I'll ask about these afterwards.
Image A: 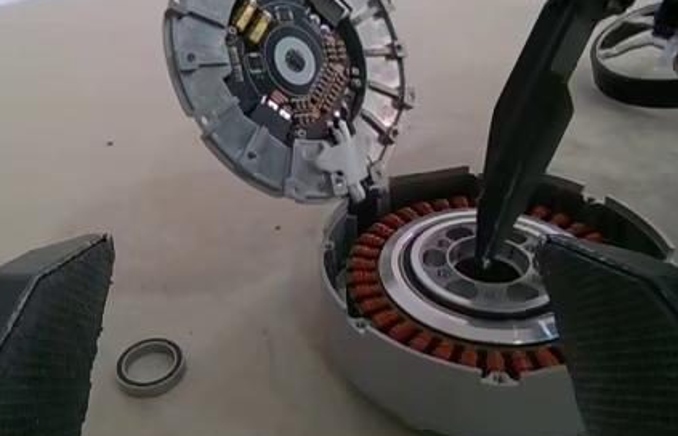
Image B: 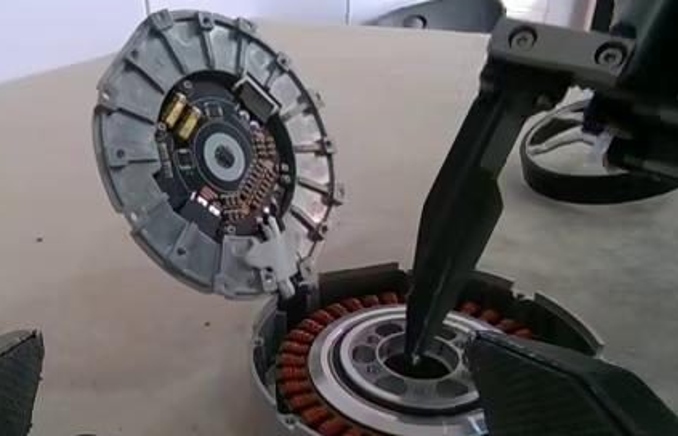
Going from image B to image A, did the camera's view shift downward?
Yes.
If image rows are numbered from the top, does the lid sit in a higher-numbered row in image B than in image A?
Yes.
